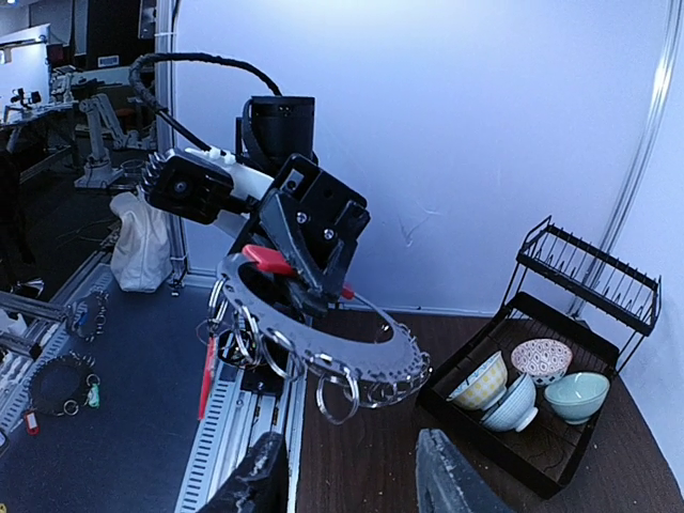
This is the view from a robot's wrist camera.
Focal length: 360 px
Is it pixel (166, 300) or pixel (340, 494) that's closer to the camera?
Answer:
pixel (340, 494)
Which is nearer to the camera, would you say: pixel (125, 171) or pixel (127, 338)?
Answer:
pixel (127, 338)
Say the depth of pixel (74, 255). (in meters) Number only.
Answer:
1.961
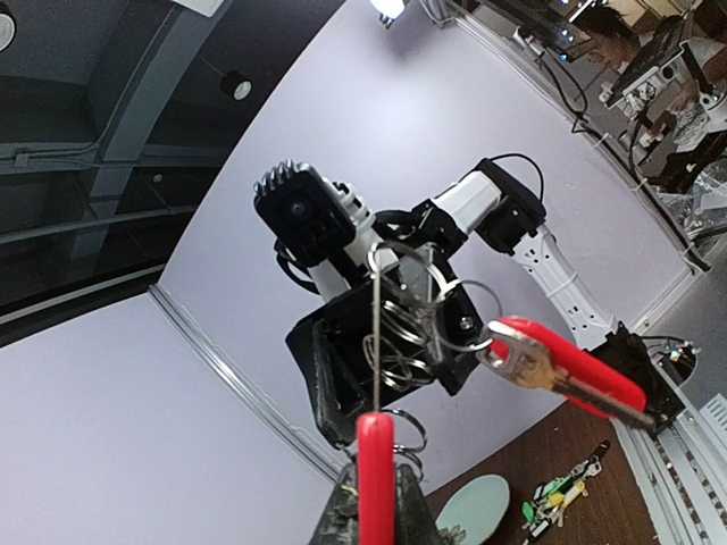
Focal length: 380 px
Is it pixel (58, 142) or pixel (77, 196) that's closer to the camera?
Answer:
pixel (58, 142)
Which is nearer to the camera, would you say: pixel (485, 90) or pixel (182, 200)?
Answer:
pixel (485, 90)
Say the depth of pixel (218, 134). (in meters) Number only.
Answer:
3.078
